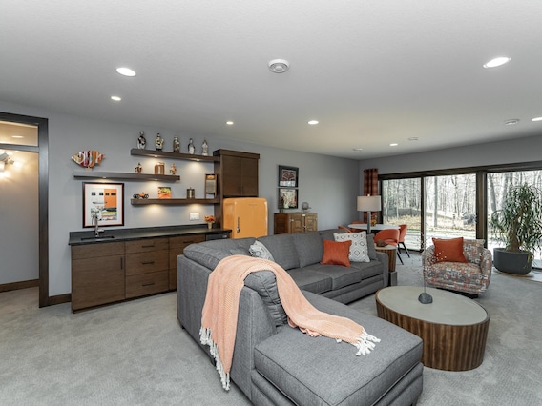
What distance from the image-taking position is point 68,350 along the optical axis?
8.52 feet

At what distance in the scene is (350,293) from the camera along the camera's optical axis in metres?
3.43

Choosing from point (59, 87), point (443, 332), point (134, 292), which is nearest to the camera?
point (443, 332)

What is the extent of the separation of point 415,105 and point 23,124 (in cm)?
494

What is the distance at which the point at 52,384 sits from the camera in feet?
6.95

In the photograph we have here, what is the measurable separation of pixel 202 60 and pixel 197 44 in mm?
244

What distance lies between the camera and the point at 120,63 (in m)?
2.39

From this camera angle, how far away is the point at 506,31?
1.82 m

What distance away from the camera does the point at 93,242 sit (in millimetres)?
3496

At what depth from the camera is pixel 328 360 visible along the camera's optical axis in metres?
1.47

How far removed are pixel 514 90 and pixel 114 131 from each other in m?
5.05

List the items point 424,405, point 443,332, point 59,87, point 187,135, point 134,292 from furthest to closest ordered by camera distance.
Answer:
point 187,135
point 134,292
point 59,87
point 443,332
point 424,405

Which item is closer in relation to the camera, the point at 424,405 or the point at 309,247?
the point at 424,405

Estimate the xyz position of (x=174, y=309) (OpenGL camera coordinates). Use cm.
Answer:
(-120, -132, -351)

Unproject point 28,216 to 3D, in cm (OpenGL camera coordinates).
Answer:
(-380, -22, -452)

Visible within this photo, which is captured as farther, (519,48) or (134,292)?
(134,292)

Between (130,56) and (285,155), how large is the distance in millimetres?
4251

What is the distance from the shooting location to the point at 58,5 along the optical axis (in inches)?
66.8

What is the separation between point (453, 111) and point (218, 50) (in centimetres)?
306

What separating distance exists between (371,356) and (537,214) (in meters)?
5.30

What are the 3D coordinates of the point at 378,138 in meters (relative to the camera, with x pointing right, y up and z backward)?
(2.00, 1.20, -5.09)

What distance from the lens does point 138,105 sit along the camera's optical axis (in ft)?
11.3

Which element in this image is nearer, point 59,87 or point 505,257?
point 59,87
